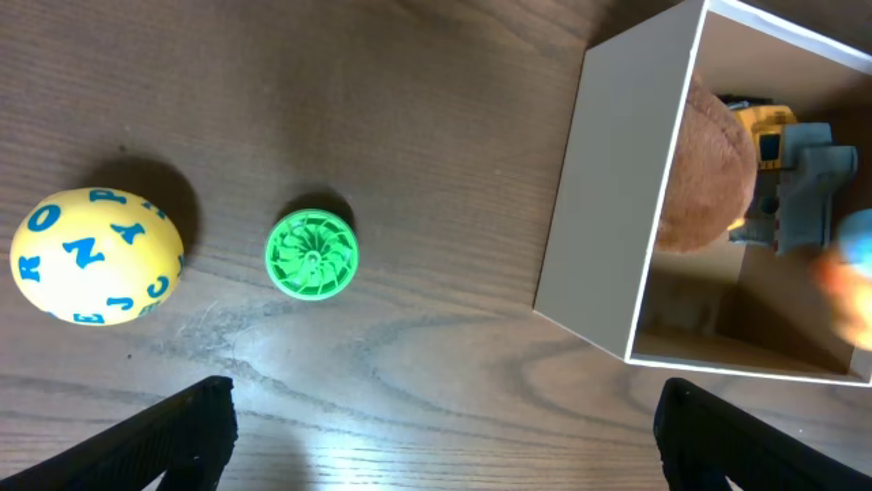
**How far forward along the tool axis does the green disc sit relative to the gripper's fingertips? Give it in cm. Number only.**
14.8

**Say whether the yellow lettered ball is less than 10 centimetres from the pincer tips. Reply YES or NO.**
NO

**The gripper must shift which way to line up with the green disc, left or right?**
left

